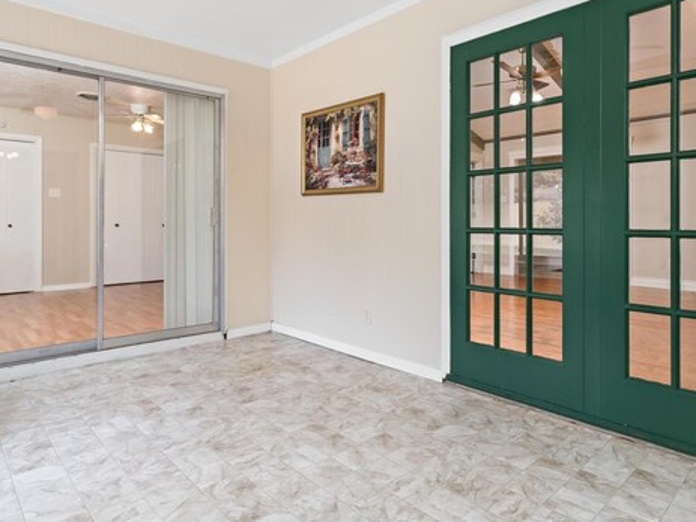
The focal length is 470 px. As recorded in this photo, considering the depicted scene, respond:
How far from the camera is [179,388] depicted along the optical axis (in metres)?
3.41

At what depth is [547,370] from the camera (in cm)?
271

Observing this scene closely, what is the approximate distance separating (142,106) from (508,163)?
3330mm

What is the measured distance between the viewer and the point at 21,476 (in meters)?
2.30

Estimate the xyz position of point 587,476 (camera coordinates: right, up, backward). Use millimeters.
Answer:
(1067, -957, -2032)

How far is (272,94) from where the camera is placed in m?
5.03

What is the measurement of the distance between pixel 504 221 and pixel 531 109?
703 millimetres

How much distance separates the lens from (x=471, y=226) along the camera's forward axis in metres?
3.13

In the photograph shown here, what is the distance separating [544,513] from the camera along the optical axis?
5.88 feet

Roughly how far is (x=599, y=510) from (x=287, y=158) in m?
3.97

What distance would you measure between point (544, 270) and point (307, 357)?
86.4 inches

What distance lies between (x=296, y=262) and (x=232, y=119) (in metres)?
1.55

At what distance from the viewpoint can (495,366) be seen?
301 cm

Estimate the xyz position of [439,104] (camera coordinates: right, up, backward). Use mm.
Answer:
(656, 1113, -3269)

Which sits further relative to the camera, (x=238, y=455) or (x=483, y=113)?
(x=483, y=113)

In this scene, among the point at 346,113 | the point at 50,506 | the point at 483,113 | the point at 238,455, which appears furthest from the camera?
the point at 346,113

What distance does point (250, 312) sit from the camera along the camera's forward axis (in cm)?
497

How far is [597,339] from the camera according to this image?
2.46 metres

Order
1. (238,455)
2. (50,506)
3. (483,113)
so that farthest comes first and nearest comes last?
(483,113)
(238,455)
(50,506)

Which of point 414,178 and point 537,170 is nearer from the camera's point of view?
point 537,170

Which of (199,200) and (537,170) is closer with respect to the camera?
(537,170)

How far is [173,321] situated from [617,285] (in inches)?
149

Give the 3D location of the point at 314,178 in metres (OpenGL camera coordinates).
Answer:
(-0.30, 0.78, -4.45)
